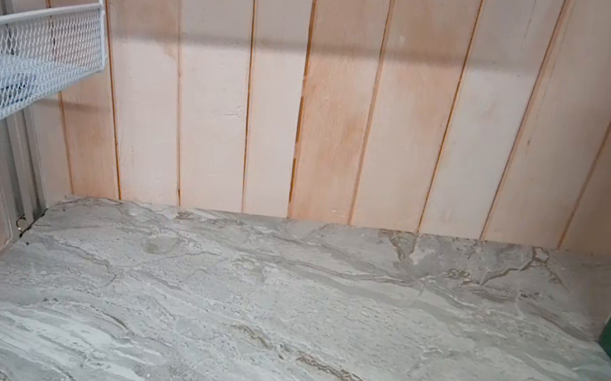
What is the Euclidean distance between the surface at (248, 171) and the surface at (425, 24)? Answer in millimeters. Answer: Close to 197 millimeters.
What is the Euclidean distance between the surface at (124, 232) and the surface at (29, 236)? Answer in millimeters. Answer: Close to 86 millimeters.
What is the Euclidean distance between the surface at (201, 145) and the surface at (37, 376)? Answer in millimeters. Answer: Close to 276 millimeters.
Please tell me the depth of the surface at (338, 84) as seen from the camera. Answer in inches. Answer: Approximately 18.2 inches.
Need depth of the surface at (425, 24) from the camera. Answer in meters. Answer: About 0.451 meters from the camera.
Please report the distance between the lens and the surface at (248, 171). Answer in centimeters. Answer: Somewhere near 48.5 centimeters.
